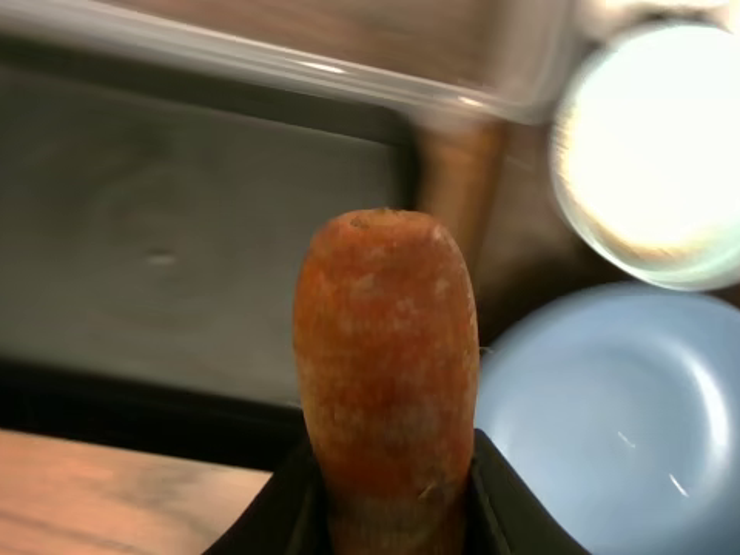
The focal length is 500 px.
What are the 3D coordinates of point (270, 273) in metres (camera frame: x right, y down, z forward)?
(-0.054, -0.002, 0.279)

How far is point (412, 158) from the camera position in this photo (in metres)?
0.273

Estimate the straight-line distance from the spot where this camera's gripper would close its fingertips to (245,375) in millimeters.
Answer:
204

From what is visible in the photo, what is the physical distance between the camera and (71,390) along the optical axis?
0.284 metres

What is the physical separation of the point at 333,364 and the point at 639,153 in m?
0.257

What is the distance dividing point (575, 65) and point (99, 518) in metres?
0.375

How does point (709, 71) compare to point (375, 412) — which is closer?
point (375, 412)

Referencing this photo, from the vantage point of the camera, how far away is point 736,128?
25.0 cm

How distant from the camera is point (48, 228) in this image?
27.4 centimetres

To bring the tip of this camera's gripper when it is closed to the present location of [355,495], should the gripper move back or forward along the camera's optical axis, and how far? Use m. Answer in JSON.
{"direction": "back", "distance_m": 0.020}

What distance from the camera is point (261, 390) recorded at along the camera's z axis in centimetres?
28.6

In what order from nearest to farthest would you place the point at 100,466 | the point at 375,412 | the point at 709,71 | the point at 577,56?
the point at 375,412
the point at 709,71
the point at 577,56
the point at 100,466

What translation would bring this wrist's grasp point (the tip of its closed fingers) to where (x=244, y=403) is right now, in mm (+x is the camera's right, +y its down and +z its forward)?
(-73, 38, 191)

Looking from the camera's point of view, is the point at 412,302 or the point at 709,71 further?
the point at 709,71

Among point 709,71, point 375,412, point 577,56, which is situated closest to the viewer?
point 375,412

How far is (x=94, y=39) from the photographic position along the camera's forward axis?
260mm

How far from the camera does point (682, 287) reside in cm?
26.5

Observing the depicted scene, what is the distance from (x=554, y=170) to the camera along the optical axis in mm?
271

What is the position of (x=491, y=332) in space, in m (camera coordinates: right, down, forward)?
(0.069, 0.031, 0.284)

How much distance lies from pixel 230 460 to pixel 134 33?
226 millimetres

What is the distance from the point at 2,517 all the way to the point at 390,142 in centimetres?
31.1

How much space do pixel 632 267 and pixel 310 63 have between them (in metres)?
0.199

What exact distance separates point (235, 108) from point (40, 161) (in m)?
0.107

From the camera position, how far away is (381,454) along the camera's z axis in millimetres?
73

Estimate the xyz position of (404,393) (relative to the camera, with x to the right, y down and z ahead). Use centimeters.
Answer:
(0.5, 1.7, 7.2)

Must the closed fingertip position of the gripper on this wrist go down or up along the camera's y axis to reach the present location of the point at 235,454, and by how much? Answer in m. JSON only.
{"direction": "down", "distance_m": 0.059}
